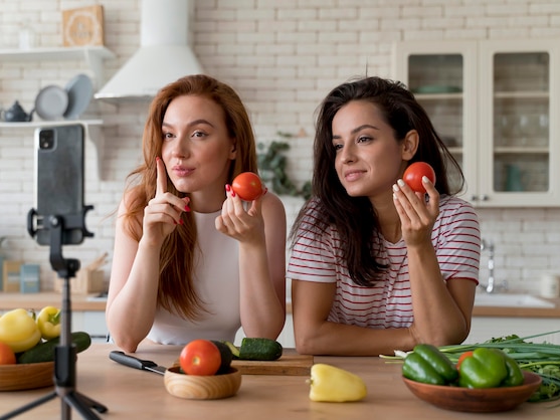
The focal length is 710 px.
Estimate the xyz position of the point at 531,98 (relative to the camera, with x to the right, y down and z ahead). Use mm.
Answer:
(1485, -656, 4227)

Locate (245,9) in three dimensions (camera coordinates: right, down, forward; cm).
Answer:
(-22, -130, 462)

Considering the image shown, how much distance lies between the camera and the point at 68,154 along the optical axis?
120 centimetres

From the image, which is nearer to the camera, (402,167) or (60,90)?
(402,167)

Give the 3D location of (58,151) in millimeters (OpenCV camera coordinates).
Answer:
(-376, -100, 1210)

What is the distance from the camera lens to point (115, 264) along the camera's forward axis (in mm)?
2291

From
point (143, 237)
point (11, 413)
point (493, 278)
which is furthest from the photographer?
point (493, 278)

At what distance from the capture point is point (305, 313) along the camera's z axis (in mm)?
2128

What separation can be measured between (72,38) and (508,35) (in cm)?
275

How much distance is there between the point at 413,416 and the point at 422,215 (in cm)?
66

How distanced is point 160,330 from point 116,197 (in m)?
2.49

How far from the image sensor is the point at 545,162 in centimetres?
424

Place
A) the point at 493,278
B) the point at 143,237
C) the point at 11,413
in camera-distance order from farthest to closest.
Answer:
1. the point at 493,278
2. the point at 143,237
3. the point at 11,413

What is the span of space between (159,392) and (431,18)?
11.8ft

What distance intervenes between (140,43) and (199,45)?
385 mm

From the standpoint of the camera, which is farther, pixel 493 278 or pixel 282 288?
pixel 493 278

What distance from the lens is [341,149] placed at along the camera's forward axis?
2279mm

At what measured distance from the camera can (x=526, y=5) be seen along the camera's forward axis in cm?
447

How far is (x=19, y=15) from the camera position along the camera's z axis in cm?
463

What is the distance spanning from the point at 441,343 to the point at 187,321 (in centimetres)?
80

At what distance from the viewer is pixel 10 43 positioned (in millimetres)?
4627

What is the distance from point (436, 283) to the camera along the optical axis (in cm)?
202
